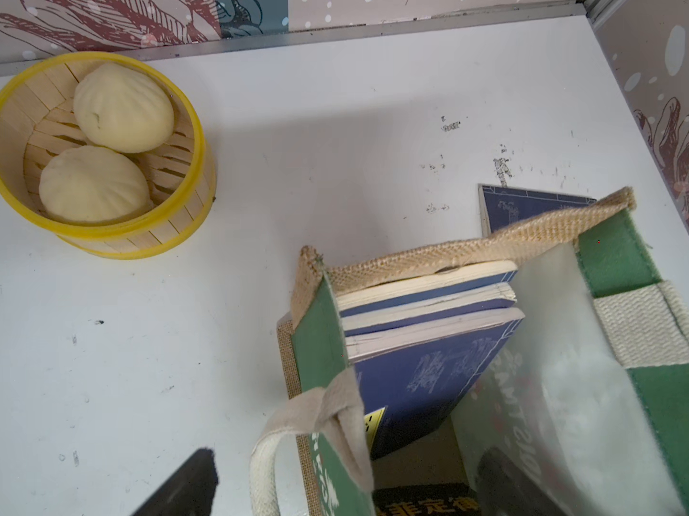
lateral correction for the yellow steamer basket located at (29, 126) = left
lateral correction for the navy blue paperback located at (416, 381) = right
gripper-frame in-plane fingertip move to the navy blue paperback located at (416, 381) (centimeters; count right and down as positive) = 5.1, 7.7
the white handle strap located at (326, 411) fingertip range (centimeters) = 2.1
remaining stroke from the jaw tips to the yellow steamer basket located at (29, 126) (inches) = 10.1
